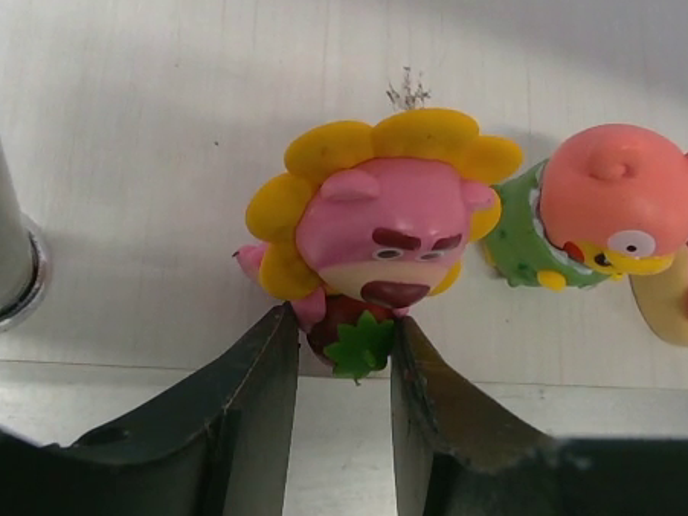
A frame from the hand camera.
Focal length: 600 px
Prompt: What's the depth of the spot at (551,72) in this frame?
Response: 220 millimeters

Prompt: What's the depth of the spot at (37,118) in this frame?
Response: 146 millimeters

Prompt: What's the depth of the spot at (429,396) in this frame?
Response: 90 millimeters

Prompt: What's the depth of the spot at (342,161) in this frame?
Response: 108 millimeters

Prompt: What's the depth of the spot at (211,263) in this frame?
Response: 156 millimeters

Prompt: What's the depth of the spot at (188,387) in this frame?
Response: 95 millimeters

